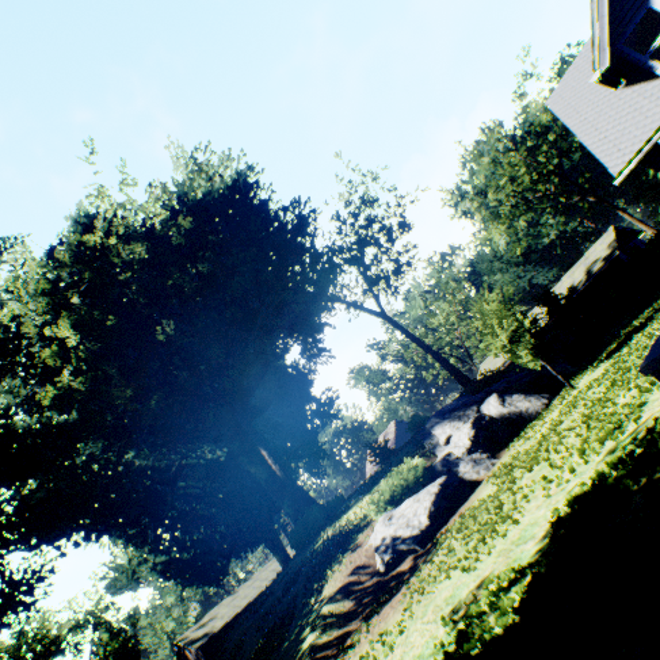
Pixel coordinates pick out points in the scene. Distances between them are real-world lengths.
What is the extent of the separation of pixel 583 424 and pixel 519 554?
15.5ft

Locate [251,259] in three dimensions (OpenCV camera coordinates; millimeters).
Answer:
(-5336, -4771, 29376)

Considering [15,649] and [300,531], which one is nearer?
[300,531]

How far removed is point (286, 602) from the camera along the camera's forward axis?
16722 mm

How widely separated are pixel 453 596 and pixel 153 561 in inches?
1563

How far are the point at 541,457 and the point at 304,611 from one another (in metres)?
9.17

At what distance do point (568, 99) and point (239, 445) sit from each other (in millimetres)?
28221

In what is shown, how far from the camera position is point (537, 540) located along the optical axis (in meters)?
5.74

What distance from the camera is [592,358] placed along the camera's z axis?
66.9 feet

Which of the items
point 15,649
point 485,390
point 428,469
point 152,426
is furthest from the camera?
point 15,649

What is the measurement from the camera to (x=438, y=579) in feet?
25.4

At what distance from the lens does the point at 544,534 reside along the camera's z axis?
18.7 ft

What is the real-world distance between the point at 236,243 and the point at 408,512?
22.4 m

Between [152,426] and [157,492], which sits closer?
[152,426]

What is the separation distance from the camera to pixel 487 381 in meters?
23.8

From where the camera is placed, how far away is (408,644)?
6282mm

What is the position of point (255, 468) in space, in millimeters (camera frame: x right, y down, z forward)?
(-5555, 10258, 31821)

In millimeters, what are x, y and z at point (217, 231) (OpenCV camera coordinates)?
(-8330, -7312, 32093)

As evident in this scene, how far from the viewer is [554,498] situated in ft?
22.0

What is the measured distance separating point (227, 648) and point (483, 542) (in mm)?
19073

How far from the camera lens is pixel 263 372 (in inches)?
1347

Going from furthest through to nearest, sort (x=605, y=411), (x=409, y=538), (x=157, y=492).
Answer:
(x=157, y=492), (x=409, y=538), (x=605, y=411)

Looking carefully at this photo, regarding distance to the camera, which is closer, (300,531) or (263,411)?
(300,531)
